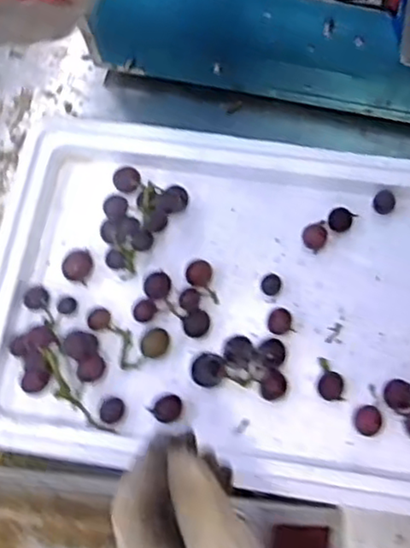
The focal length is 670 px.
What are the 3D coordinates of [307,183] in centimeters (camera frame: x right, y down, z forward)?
(9.6, -8.5, 63.0)

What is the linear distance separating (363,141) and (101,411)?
0.378 meters

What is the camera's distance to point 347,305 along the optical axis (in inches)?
23.72

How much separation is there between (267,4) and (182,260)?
0.779 feet

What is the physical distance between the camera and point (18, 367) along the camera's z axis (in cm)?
60.4

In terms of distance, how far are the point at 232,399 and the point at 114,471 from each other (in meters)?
0.115

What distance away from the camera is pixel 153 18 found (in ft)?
1.962

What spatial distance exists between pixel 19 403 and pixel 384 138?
0.438 m

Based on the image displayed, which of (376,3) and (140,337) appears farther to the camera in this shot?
(140,337)

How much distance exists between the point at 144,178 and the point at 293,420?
26.4 cm

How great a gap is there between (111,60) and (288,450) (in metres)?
0.412

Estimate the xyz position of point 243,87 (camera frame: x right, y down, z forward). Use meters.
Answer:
(0.038, -0.187, 0.667)

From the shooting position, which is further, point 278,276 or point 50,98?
point 50,98

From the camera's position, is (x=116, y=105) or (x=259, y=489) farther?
(x=116, y=105)

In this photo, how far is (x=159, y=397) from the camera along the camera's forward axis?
582 millimetres

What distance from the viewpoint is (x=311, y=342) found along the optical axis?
1.942 feet

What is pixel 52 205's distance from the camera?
0.651 metres

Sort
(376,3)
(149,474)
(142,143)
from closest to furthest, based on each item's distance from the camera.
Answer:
(149,474) → (376,3) → (142,143)

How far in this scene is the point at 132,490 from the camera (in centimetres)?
33.0

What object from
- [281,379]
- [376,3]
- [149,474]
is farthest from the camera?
[281,379]

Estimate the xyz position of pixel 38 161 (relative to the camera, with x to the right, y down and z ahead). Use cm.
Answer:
(-15.6, -10.6, 63.2)

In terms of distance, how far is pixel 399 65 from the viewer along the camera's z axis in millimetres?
569

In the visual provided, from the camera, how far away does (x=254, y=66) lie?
2.071 feet
